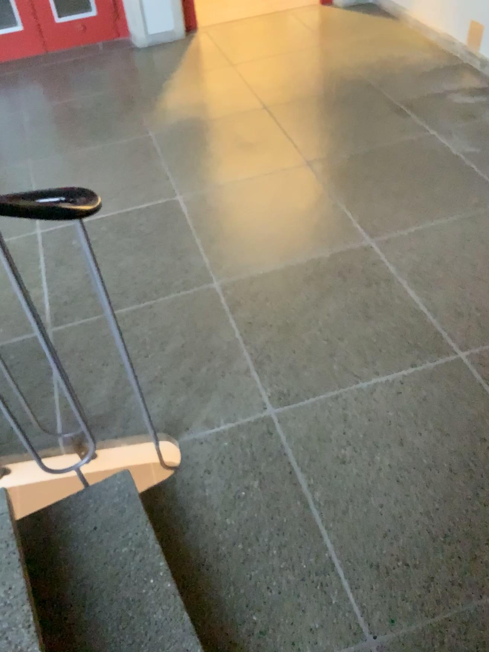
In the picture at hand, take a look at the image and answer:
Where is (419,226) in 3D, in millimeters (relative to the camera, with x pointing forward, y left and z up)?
(2550, -746, 423)

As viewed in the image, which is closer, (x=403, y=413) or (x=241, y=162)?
(x=403, y=413)

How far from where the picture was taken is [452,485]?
1.69 metres

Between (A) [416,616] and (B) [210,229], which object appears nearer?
(A) [416,616]

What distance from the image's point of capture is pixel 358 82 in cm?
363

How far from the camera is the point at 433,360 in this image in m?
2.02

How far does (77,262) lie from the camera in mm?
2609

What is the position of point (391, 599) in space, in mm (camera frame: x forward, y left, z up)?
(1490, -367, -681)

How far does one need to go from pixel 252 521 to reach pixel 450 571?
0.53 metres

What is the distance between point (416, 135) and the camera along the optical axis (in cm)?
311

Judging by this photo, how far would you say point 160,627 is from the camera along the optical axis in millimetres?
1363

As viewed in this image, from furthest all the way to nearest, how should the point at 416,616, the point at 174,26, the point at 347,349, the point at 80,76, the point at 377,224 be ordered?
the point at 174,26, the point at 80,76, the point at 377,224, the point at 347,349, the point at 416,616

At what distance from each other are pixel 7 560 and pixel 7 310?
1.35 meters

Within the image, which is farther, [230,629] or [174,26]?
[174,26]

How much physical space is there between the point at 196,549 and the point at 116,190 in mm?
1930

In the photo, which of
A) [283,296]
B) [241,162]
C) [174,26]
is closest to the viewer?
[283,296]

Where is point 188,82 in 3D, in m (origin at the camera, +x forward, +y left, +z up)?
(3.86, 0.36, 1.58)

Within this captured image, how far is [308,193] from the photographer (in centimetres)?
281

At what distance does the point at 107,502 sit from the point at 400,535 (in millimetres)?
788

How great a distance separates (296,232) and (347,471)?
1192 mm

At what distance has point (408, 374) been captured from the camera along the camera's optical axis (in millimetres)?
1994

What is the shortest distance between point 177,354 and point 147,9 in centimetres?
315

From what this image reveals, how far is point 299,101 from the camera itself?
3522 mm
